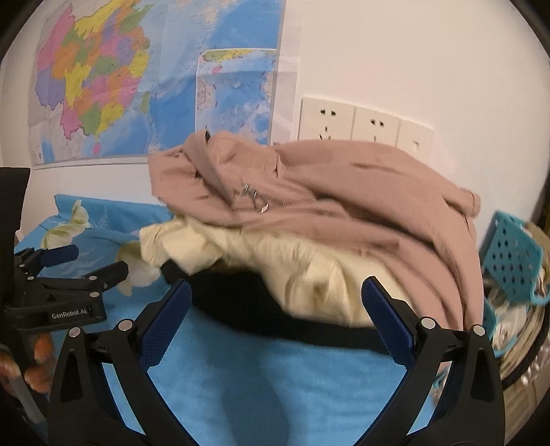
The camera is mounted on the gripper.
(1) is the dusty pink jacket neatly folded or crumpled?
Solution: It's crumpled.
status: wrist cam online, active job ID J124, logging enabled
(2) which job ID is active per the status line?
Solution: J124
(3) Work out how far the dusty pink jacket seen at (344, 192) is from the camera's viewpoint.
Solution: 226 mm
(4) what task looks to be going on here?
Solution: sorting or folding laundry
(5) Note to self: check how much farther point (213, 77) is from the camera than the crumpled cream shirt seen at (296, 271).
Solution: 75 mm
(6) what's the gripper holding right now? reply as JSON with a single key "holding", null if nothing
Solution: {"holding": null}
